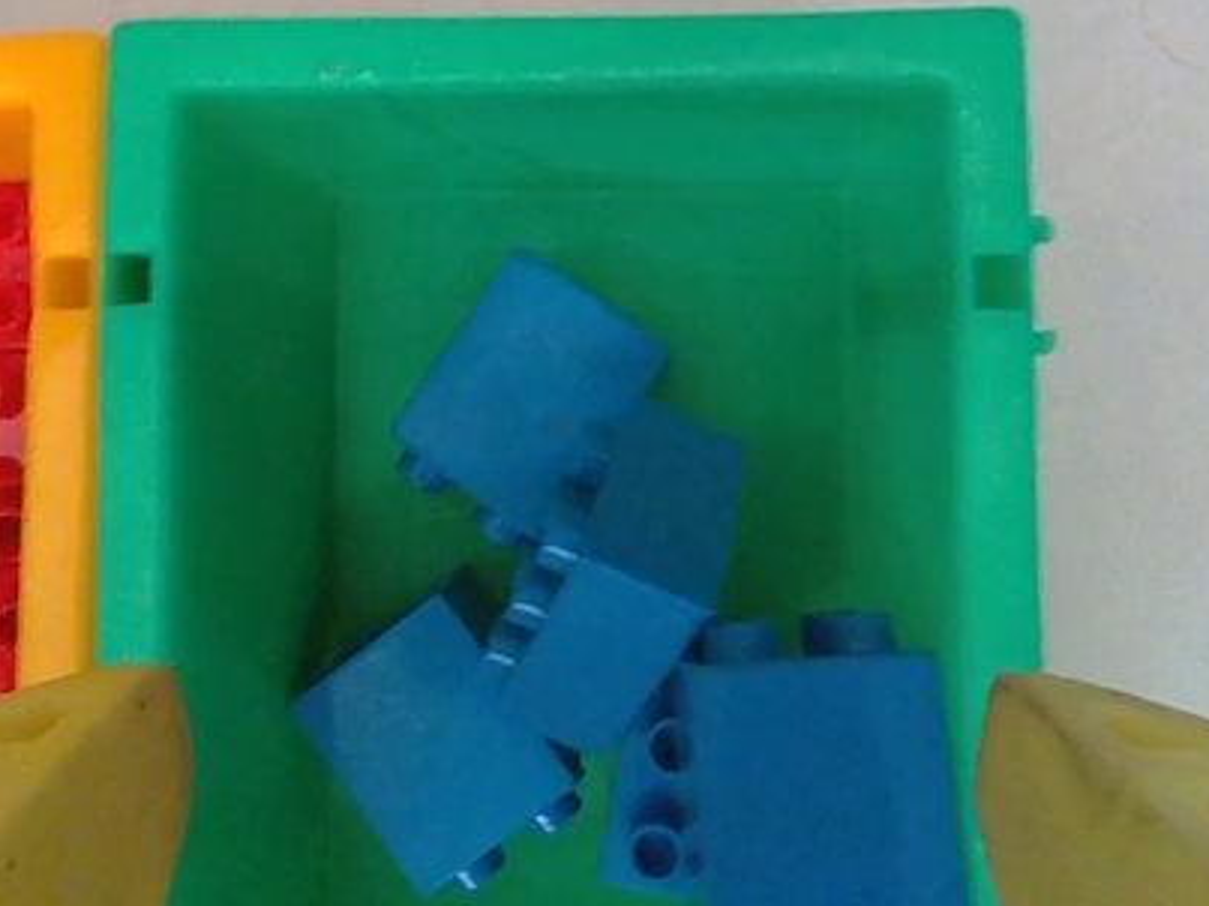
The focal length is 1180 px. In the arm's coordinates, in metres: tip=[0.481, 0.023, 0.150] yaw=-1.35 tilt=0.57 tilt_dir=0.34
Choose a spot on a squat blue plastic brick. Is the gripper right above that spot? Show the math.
Squat blue plastic brick: pixel (616, 592)
Where the gripper would land: (617, 606)
Offset right in the image: about -0.001 m
Offset up in the image: about 0.002 m
Image right, in the arm's axes = (cos(yaw), sin(yaw)) = (cos(-1.35), sin(-1.35)) = (0.219, -0.976)
Image up, in the arm's axes = (-sin(yaw), cos(yaw)) = (0.976, 0.219)
Move = offset right * image right + offset up * image up = -0.001 * (0.219, -0.976) + 0.002 * (0.976, 0.219) = (0.002, 0.001) m
Goal = tip + move = (0.481, 0.023) + (0.002, 0.001) = (0.483, 0.024) m
Length of the move = sqrt(0.002^2 + 0.001^2) = 0.002 m
Lined up (within 0.02 m)? 0.002 < 0.02, so yes
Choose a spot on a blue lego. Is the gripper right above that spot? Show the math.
Blue lego: pixel (403, 718)
Where the gripper would land: (617, 606)
Offset right in the image: about -0.036 m
Offset up in the image: about -0.024 m
Image right, in the arm's axes = (cos(yaw), sin(yaw)) = (cos(-1.35), sin(-1.35)) = (0.219, -0.976)
Image up, in the arm's axes = (-sin(yaw), cos(yaw)) = (0.976, 0.219)
Move = offset right * image right + offset up * image up = -0.036 * (0.219, -0.976) + (-0.024) * (0.976, 0.219) = (-0.031, 0.030) m
Goal = tip + move = (0.481, 0.023) + (-0.031, 0.030) = (0.450, 0.053) m
Length of the move = sqrt((-0.031)^2 + 0.030^2) = 0.043 m
Lined up (within 0.02 m)? 0.043 >= 0.02, so no
